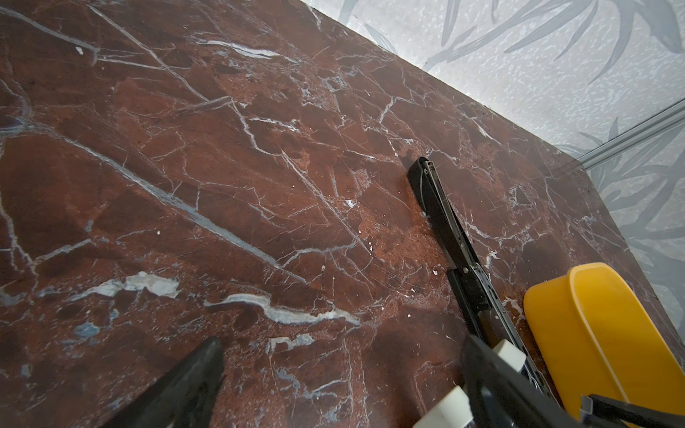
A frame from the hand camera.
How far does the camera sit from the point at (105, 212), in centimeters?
Maybe 17.2 centimeters.
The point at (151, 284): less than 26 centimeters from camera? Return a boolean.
true
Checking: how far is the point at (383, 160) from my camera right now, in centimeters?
32.7 centimeters, roughly.
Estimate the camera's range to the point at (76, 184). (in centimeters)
About 17.2 centimeters.
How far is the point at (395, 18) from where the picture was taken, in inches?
That's 18.5 inches.
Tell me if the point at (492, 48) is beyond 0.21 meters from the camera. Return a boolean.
true
